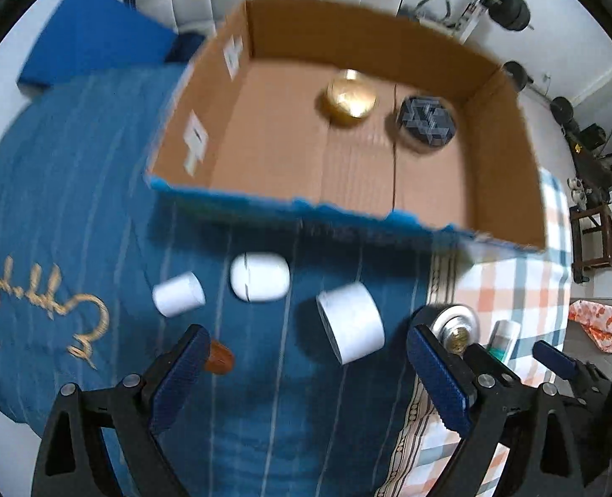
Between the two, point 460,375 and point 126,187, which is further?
point 126,187

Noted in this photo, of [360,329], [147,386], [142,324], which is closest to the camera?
[147,386]

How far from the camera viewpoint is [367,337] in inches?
7.94

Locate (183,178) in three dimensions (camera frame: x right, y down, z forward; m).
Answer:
(-0.104, -0.060, 0.194)

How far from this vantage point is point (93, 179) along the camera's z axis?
246 millimetres

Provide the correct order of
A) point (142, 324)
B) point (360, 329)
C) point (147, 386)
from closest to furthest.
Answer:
1. point (147, 386)
2. point (360, 329)
3. point (142, 324)

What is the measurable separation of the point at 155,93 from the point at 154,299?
0.920 feet

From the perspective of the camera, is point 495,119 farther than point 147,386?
Yes

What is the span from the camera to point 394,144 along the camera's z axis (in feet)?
0.920

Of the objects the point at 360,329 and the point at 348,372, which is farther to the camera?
the point at 348,372

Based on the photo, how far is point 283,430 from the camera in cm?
23.2

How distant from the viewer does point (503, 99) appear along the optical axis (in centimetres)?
20.2

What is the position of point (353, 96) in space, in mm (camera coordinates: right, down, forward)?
(54, -174, 255)

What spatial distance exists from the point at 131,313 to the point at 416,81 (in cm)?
45.8

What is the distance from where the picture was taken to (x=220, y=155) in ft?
0.861

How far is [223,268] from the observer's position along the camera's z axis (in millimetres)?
251

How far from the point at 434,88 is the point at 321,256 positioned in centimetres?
28.1

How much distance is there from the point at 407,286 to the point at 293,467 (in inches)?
10.09

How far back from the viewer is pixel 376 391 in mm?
245

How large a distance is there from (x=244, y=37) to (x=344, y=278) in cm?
30.7

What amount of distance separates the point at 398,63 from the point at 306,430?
0.451 m

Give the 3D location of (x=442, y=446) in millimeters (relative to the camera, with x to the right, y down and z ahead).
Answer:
(189, 273, 239)

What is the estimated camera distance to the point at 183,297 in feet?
0.737
